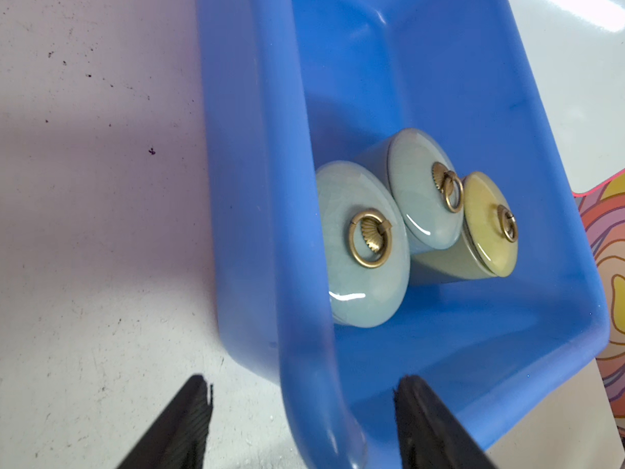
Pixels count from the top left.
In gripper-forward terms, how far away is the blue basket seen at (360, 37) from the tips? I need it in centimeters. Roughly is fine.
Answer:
about 36 centimeters
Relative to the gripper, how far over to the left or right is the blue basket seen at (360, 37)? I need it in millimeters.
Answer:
66 millimeters to the right
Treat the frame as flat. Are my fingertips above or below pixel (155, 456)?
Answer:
above
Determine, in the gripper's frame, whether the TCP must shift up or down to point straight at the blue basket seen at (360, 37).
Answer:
up
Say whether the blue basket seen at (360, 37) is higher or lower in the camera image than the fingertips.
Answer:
higher
